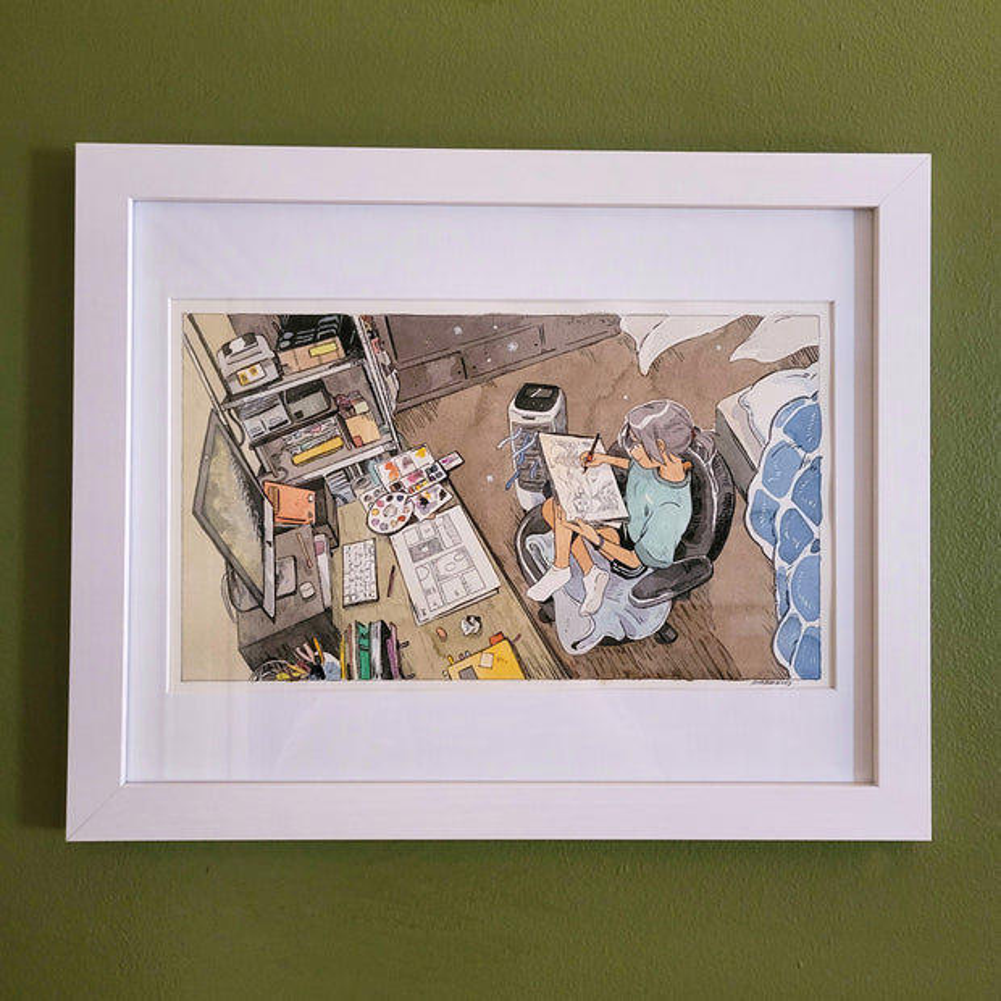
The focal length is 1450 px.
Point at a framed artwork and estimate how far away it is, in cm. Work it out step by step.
Pixel: (501, 494)
Edges: (75, 494), (927, 501)
Size in pixels = √((927 - 75)² + (501 - 494)²) = 852 px
Real size ≈ 43.3 cm
Distance = focal length · real size / size in pixels = 1450 · 43.3 / 852 = 73.7 cm
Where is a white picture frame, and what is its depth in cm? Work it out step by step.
Pixel: (506, 796)
Edges: (79, 480), (925, 512)
Size in pixels = √((925 - 79)² + (512 - 480)²) = 847 px
Real size ≈ 42.7 cm
Distance = focal length · real size / size in pixels = 1450 · 42.7 / 847 = 73.1 cm
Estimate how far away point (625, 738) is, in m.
0.74
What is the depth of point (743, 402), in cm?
74.4
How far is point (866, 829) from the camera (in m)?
0.74
